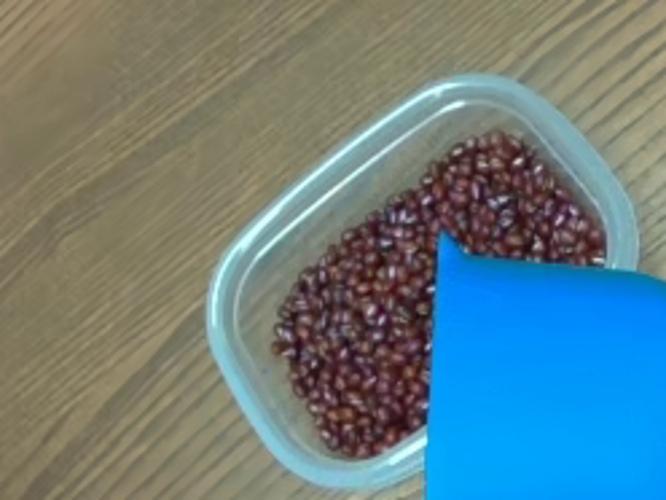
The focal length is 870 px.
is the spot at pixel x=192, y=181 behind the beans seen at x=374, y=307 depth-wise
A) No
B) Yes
B)

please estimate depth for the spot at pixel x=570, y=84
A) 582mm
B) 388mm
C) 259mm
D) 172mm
B)

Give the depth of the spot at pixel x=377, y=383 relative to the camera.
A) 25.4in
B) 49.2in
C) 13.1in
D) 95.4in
C)

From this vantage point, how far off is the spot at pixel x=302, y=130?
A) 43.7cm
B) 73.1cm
A)

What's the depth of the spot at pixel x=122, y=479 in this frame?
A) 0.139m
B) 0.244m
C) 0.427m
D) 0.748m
C)

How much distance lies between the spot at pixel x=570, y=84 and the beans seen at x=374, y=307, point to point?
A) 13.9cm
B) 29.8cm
A)

